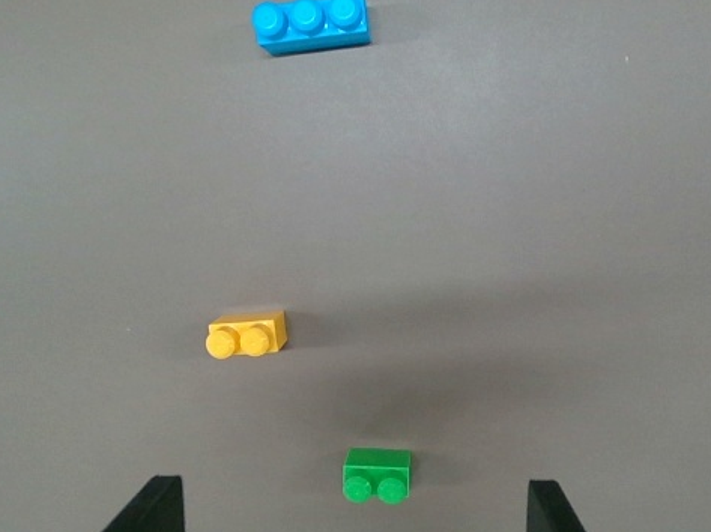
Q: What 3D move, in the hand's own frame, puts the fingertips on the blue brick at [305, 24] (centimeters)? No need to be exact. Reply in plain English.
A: The hand-frame displacement from the fingertips to the blue brick at [305, 24] is 6cm to the left, 24cm up and 33cm forward.
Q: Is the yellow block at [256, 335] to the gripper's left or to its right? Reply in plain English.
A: Left, no doubt.
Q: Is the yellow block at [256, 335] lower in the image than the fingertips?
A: No.
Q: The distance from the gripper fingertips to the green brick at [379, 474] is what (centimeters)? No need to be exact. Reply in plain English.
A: Estimated at 40cm.
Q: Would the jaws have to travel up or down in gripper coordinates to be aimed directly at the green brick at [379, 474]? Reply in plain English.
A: For pointing at the green brick at [379, 474], the required vertical shift in the gripper's frame is down.
